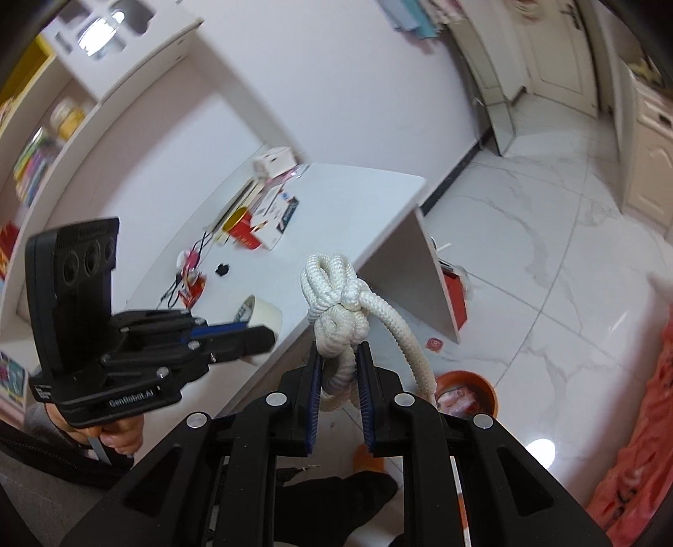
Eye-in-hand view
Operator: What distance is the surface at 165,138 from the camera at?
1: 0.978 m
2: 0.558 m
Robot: 2
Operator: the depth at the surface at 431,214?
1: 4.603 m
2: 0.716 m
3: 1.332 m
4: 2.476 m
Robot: 3
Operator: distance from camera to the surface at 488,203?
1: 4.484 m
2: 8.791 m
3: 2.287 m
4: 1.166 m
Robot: 4
